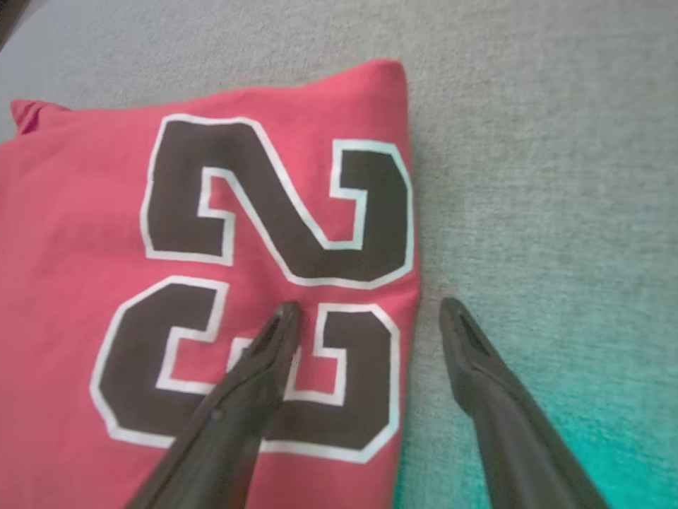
| distance from camera to the garment at (x=66, y=268) | 11.5 cm |
| the spot at (x=560, y=156) camera range | 9.3 cm |
| measured depth of the spot at (x=666, y=123) | 8.5 cm |
